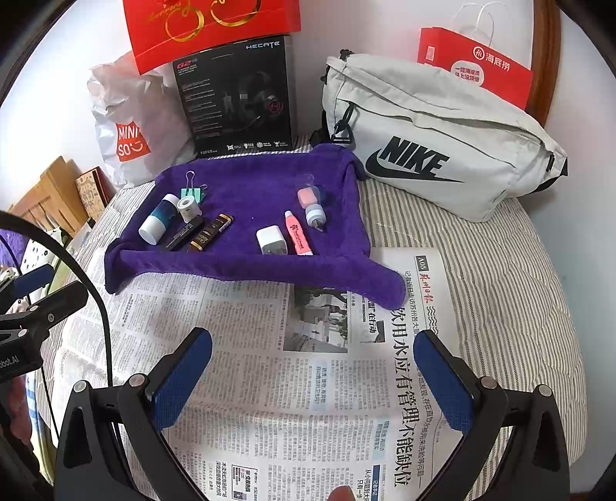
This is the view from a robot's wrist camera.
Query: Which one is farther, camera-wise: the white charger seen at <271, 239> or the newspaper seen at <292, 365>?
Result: white charger
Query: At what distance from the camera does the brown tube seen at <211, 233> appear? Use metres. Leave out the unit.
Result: 0.282
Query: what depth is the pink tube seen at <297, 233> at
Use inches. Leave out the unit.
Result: 10.8
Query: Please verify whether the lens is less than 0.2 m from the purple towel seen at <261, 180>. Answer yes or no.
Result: no
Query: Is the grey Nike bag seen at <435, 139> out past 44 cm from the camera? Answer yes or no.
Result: no
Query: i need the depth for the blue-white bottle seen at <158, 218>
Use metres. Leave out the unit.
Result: 0.281
